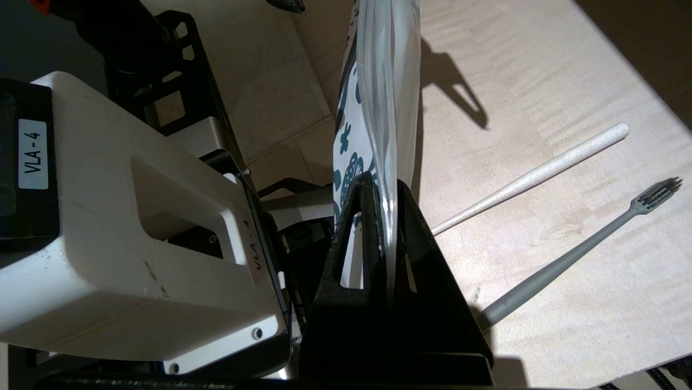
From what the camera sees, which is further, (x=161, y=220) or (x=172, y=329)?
(x=161, y=220)

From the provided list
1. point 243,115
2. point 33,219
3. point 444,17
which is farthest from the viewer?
point 243,115

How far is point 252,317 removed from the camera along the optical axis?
32.9 cm

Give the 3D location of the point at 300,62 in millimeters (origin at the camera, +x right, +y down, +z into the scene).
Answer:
(-173, -480, 1307)

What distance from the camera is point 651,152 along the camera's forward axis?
22.9 centimetres

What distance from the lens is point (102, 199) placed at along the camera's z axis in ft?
0.632

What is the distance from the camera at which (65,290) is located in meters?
0.158

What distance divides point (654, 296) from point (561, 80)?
155mm

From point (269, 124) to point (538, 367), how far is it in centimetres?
117.6

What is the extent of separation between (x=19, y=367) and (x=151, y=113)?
0.330m

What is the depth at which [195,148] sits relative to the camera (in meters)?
0.443

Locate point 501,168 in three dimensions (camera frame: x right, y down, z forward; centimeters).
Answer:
(11.0, -1.6, 25.0)

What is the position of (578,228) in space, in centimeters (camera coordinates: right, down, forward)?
(15.0, 2.4, 22.6)

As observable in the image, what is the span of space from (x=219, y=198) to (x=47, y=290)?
7.93 inches

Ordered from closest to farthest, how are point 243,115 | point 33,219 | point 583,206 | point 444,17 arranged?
1. point 33,219
2. point 583,206
3. point 444,17
4. point 243,115

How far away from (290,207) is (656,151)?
2.270 feet

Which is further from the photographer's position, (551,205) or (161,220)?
(161,220)

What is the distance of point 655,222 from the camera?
0.216 m

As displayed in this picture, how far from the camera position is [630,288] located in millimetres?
208

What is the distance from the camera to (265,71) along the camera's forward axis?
1.341 meters

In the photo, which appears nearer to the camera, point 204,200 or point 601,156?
point 601,156

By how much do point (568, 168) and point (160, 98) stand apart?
507mm

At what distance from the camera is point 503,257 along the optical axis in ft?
0.761
